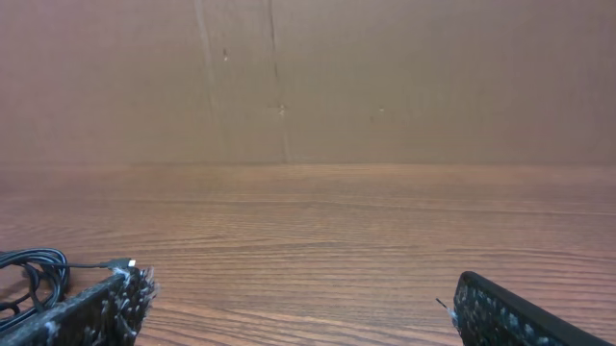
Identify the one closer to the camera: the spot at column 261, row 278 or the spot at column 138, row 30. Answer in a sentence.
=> Looking at the spot at column 261, row 278 and the spot at column 138, row 30, what sits nearer the lens is the spot at column 261, row 278.
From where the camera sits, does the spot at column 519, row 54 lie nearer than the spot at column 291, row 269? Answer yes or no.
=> No
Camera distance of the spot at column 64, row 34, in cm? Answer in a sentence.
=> Looking through the camera, the spot at column 64, row 34 is about 63.1 centimeters away.
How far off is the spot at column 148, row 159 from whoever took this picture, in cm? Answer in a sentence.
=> From the viewpoint of this photo, the spot at column 148, row 159 is 71.9 centimeters away.
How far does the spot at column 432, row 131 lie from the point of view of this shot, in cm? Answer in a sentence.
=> By my estimate, the spot at column 432, row 131 is 57.4 centimeters from the camera.
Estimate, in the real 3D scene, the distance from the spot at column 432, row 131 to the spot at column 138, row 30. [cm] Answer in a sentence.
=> The distance from the spot at column 432, row 131 to the spot at column 138, row 30 is 59.5 centimeters.
